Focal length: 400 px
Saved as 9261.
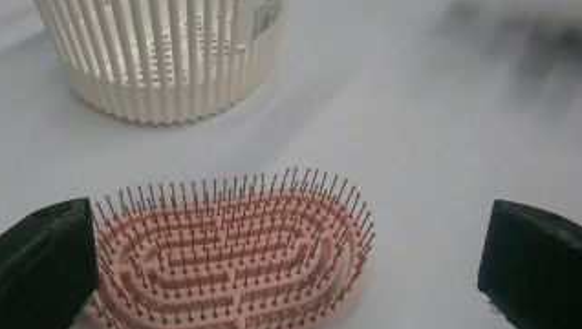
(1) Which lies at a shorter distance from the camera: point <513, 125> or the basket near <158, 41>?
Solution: basket near <158, 41>
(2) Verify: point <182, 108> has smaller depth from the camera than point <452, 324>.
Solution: No.
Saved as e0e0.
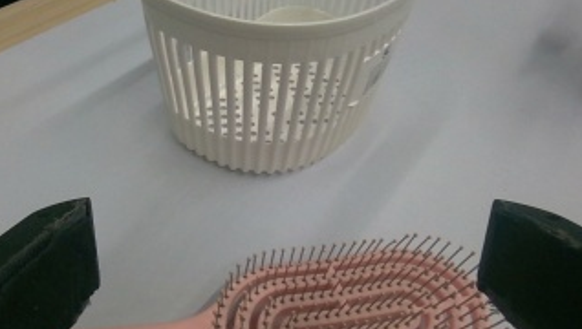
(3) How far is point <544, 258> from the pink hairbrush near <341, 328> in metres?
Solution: 0.115
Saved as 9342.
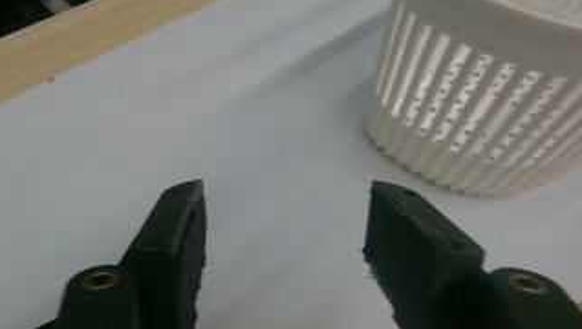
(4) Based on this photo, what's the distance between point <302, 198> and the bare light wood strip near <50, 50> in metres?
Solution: 0.222
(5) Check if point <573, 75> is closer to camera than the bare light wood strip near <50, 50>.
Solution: Yes.
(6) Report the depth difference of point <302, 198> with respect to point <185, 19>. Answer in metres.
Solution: -0.078
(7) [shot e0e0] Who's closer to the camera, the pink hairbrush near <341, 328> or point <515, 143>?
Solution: pink hairbrush near <341, 328>
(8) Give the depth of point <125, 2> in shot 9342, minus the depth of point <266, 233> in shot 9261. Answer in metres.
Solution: 0.140
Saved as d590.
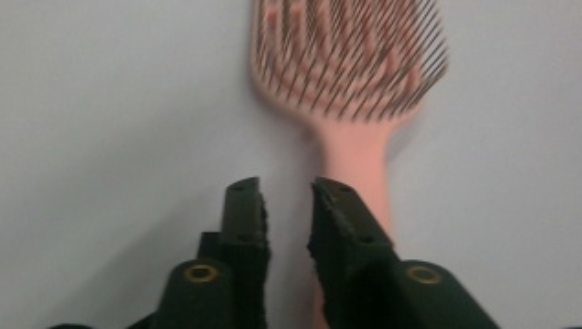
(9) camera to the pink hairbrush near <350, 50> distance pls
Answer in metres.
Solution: 0.167
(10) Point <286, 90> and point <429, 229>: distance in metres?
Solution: 0.077
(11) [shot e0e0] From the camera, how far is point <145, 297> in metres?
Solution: 0.181
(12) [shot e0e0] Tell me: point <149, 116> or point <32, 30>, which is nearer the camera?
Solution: point <149, 116>
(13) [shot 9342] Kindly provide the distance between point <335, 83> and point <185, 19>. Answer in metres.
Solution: 0.119
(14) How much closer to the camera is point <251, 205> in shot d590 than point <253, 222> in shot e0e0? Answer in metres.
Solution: 0.123
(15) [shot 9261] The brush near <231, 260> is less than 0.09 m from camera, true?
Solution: No.
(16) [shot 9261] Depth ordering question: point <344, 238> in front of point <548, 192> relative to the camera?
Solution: Yes.
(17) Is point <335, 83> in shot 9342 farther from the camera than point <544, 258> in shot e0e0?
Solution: Yes.
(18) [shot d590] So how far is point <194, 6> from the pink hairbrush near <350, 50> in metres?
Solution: 0.072
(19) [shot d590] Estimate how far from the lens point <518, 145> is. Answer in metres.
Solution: 0.179
